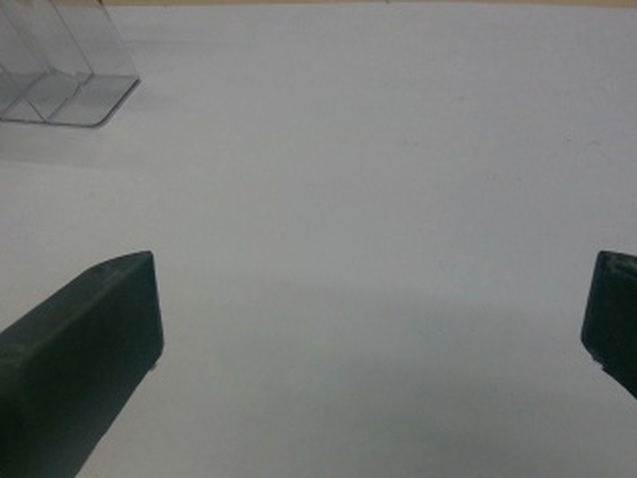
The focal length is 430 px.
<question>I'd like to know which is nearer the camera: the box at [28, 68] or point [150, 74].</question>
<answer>box at [28, 68]</answer>
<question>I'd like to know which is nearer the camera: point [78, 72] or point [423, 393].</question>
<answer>point [423, 393]</answer>
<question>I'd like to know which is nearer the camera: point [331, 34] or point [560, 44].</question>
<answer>point [560, 44]</answer>
